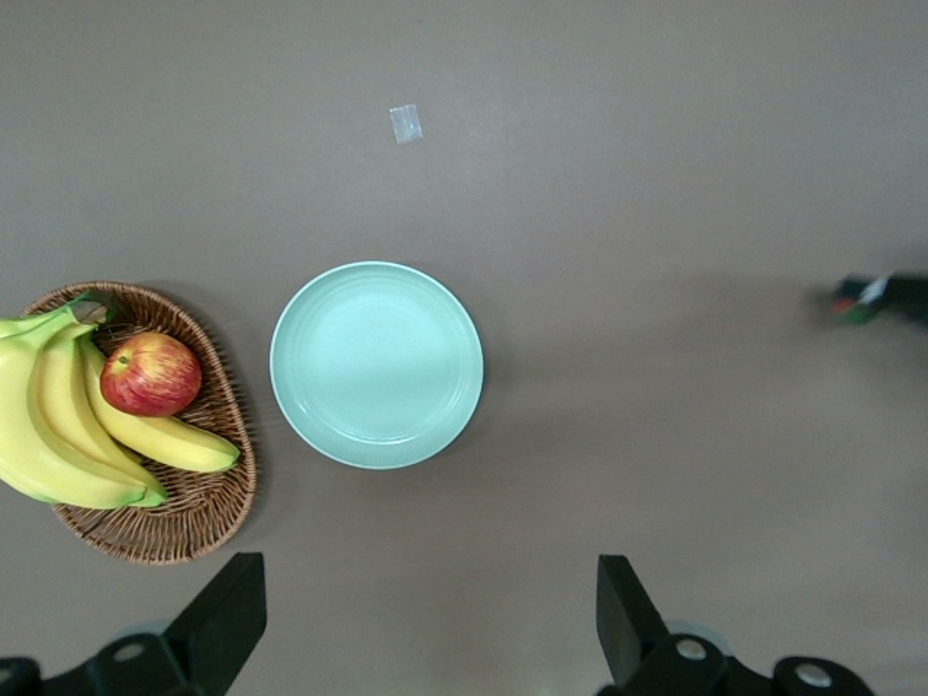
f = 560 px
[request] What's the forward offset of the banana @ x=176, y=442 from the fingertips along the tool axis?
[A] 166 millimeters
[B] 707 millimeters
[C] 342 millimeters
[reply] C
[request] Does the red-yellow apple lie left or right of the jaws?
[A] left
[B] right
[reply] A
[request] How far does the camera sit from the red-yellow apple?
[A] 1625 millimeters
[B] 252 millimeters
[C] 873 millimeters
[D] 469 millimeters
[reply] D
[request] gripper cam: up or down to line up with the red-yellow apple?
[A] up
[B] down
[reply] A
[request] what's the side-to-side gap from the fingers to the plate @ x=374, y=348
[A] 80 millimeters to the left
[B] 80 millimeters to the right
[reply] A
[request] How far back from the lens is the plate @ x=374, y=348?
[A] 538 millimeters
[B] 1042 millimeters
[reply] A
[request] How far forward of the tool tip is the small pale scrap, along the tool axis?
[A] 738 millimeters
[B] 361 millimeters
[C] 1511 millimeters
[D] 176 millimeters
[reply] B
